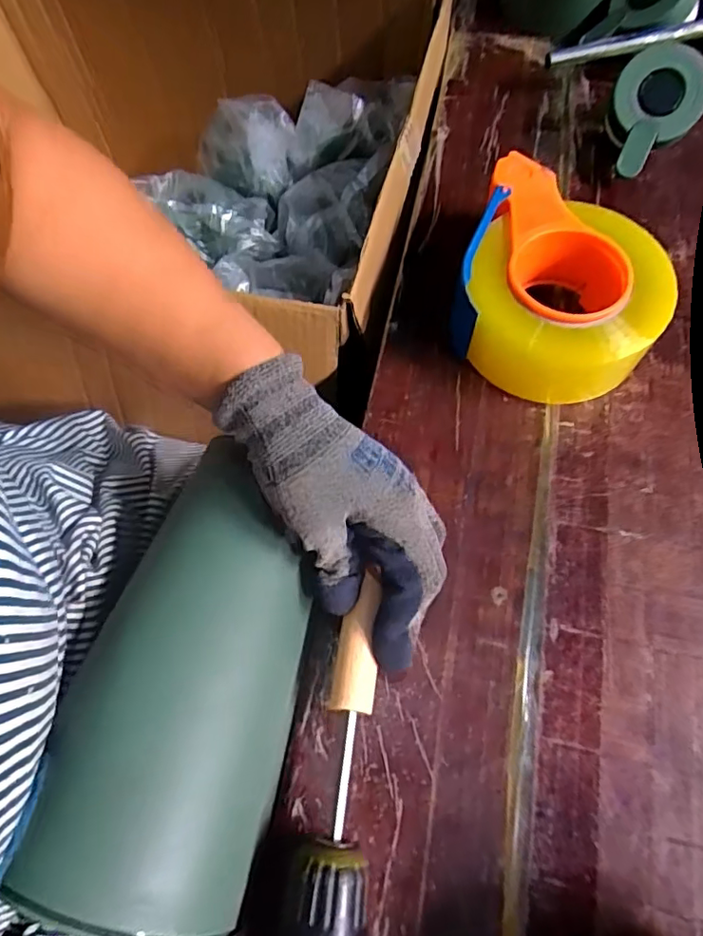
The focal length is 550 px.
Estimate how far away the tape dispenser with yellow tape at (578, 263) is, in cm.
39.8
